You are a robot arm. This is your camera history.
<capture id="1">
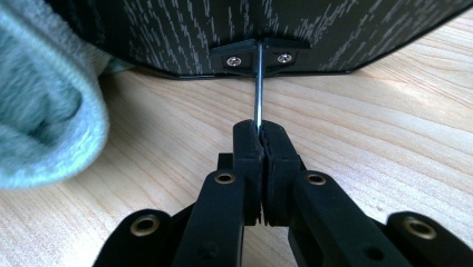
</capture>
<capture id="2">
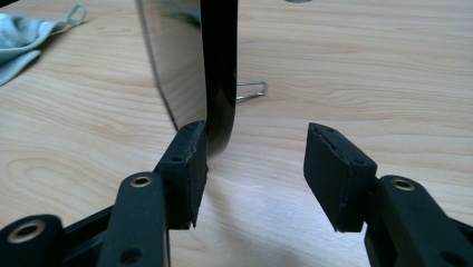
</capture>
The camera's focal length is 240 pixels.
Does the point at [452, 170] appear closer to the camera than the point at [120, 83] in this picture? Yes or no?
yes

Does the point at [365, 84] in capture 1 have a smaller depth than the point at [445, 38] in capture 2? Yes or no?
yes

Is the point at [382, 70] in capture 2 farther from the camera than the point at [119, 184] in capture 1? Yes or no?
yes

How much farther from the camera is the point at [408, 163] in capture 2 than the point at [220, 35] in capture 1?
67 millimetres

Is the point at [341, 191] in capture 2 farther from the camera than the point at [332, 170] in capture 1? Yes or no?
no

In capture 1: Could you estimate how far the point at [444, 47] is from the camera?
approx. 151 millimetres

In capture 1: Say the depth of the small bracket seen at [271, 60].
approx. 98 millimetres

